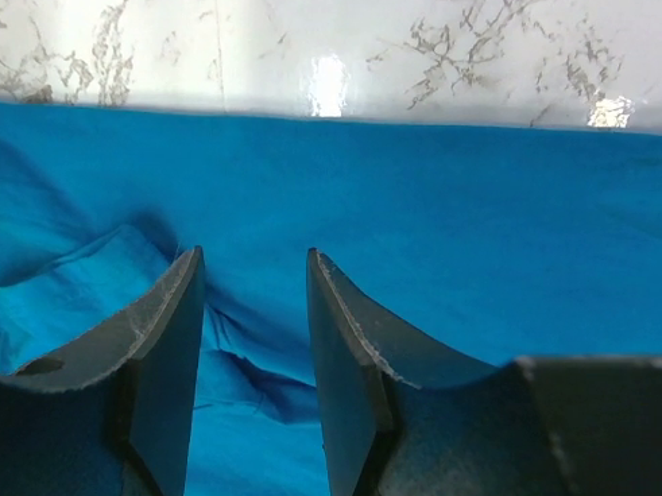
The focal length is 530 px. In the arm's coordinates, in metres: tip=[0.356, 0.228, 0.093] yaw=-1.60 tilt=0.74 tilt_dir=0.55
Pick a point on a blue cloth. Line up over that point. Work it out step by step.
Blue cloth: pixel (513, 243)
Going straight down, the gripper lands at: (337, 198)
Gap right in the picture ~ 0.065 m
Gap up in the picture ~ -0.009 m
Picture right, in the arm's axes = (cos(yaw), sin(yaw)) = (cos(-1.60), sin(-1.60)) = (-0.029, -1.000)
Picture up, in the arm's axes = (-sin(yaw), cos(yaw)) = (1.000, -0.029)
Move = gap right * picture right + gap up * picture up = 0.065 * (-0.029, -1.000) + (-0.009) * (1.000, -0.029) = (-0.011, -0.065) m
Goal = tip + move = (0.356, 0.228) + (-0.011, -0.065) = (0.345, 0.163) m
Distance to move = sqrt((-0.011)**2 + (-0.065)**2) = 0.066 m
Lined up already (within 0.02 m)? 0.066 >= 0.02, so no
